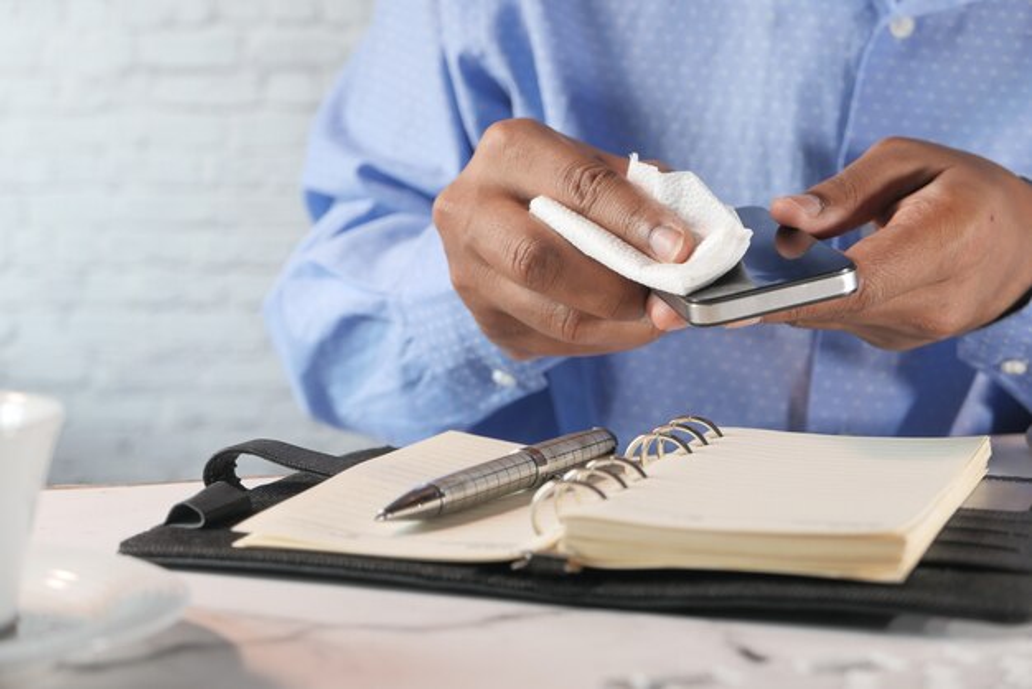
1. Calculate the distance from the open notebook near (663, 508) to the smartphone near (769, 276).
Approximately 11.4 cm.
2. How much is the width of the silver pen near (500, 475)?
Approximately 1.1 cm.
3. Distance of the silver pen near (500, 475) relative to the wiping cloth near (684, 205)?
Approximately 13.0 cm.
